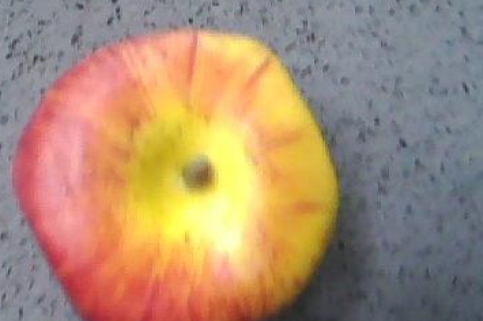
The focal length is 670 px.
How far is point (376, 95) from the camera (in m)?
0.210
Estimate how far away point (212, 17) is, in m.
0.203
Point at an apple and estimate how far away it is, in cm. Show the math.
Position in the image: (176, 184)
Edge pixels: (43, 252), (313, 117)
Apparent span = √((313 - 43)² + (252 - 117)²) = 302 px
Real span ≈ 6.3 cm
Depth = focal length × real span / apparent span = 670 × 6.3 / 302 = 14.0 cm
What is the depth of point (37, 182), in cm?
13.8
